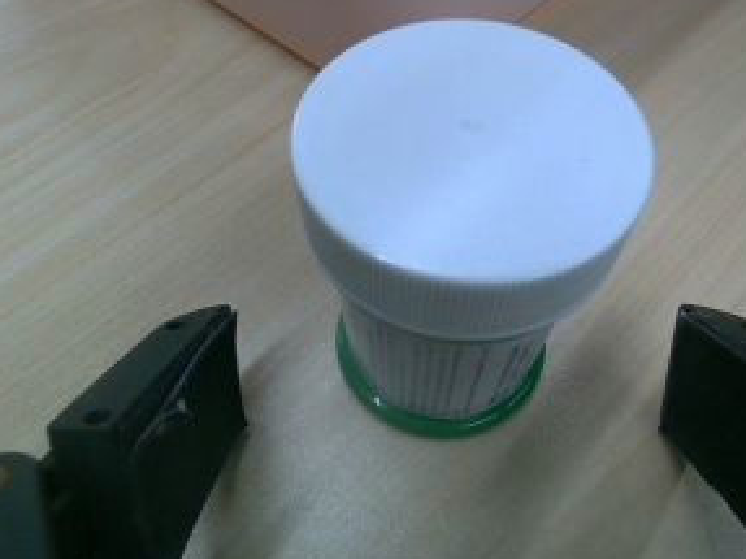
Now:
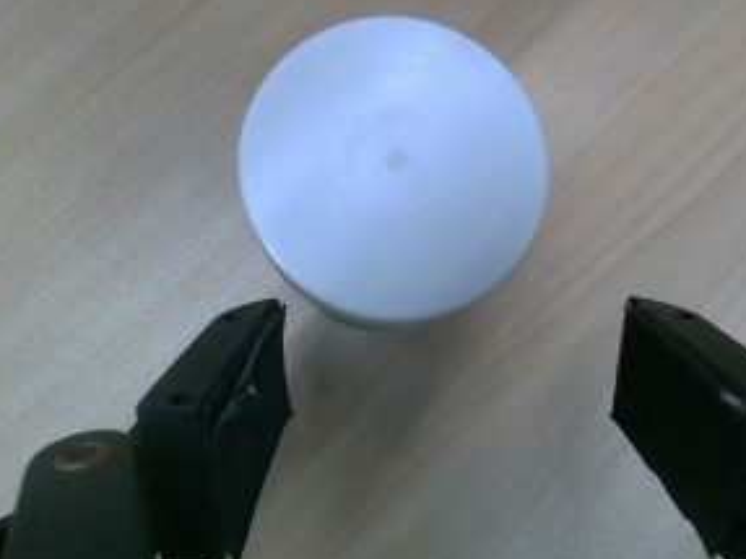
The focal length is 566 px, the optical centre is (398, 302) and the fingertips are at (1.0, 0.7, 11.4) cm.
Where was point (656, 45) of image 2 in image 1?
[702, 147]
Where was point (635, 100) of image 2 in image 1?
[698, 192]
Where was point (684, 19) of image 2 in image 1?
[724, 124]
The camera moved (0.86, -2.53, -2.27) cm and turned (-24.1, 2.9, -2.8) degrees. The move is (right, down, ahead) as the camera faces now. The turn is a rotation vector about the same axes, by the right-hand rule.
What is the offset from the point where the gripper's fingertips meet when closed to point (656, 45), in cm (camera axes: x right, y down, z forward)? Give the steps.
Same point in image 1: (702, 147)
Lens distortion: small
With the camera's turn undone = (702, 147) rotated by (24.1, -2.9, 2.8) degrees = (747, -133)
Disparity in y = -133 - 45 = -178 px
Pixels from centre = -133 - 302 = -435 px
Depth = (focal length · move down - pixels from centre · move ahead) / disparity = (566 · (-2.53) - (-435) · (-2.27)) / (-178) = (-1431.98 - 987.45) / (-178) = -2419.43 / (-178) = 13.6 cm
Right of the camera = (x - centre x) · depth / focal length = (656 - 398) · 13.6 / 566 = 6.2 cm
Down from the camera = (y - centre y) · depth / focal length = (45 - 302) · 13.6 / 566 = -6.2 cm
From the fingertips = (right, down, depth) - fingertips = (6.2, -6.2, 13.6) - (1.0, 0.7, 11.4) = (5.2, -6.9, 2.2) cm
Between the fingers? no
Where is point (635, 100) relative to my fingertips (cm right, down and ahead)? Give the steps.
Same point in image 1: (698, 192)
Lens distortion: small
With the camera's turn undone = (698, 192) rotated by (24.1, -2.9, 2.8) degrees = (726, -69)
Disparity in y = -69 - 100 = -169 px
Pixels from centre = -69 - 302 = -371 px
Depth = (focal length · move down - pixels from centre · move ahead) / disparity = (566 · (-2.53) - (-371) · (-2.27)) / (-169) = (-1431.98 - 842.17) / (-169) = -2274.15 / (-169) = 13.5 cm
Right of the camera = (x - centre x) · depth / focal length = (635 - 398) · 13.5 / 566 = 5.7 cm
Down from the camera = (y - centre y) · depth / focal length = (100 - 302) · 13.5 / 566 = -4.8 cm
From the fingertips = (right, down, depth) - fingertips = (5.7, -4.8, 13.5) - (1.0, 0.7, 11.4) = (4.7, -5.5, 2.1) cm
Between the fingers? no
